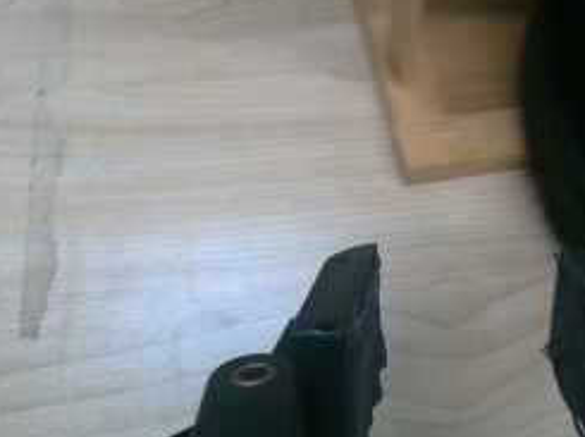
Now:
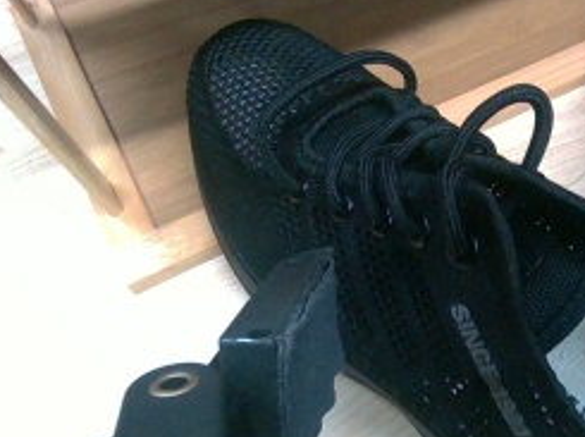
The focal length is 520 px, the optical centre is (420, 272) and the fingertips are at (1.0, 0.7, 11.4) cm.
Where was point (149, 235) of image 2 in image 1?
[439, 120]
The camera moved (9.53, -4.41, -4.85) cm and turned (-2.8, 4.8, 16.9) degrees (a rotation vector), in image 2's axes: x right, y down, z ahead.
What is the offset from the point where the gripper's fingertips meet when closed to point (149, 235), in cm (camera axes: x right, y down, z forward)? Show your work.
In image 1: (439, 120)
Lens distortion: small
With the camera's turn undone = (439, 120) rotated by (2.8, -4.8, -16.9) degrees = (346, 99)
Parallax in x = 346 - 149 = 197 px
Pixels from centre = 346 - 420 = -74 px
Depth = (focal length × move right - pixels from centre × move ahead) / parallax = (520 × 9.53 - (-74) × (-4.85)) / 197 = (4955.6 - 358.9) / 197 = 4596.7 / 197 = 23.3 cm
Right of the camera = (x - centre x) × depth / focal length = (149 - 420) × 23.3 / 520 = -12.1 cm
Down from the camera = (y - centre y) × depth / focal length = (235 - 272) × 23.3 / 520 = -1.7 cm
From the fingertips = (right, down, depth) - fingertips = (-12.1, -1.7, 23.3) - (1.0, 0.7, 11.4) = (-13.1, -2.4, 11.9) cm
Between the fingers? no
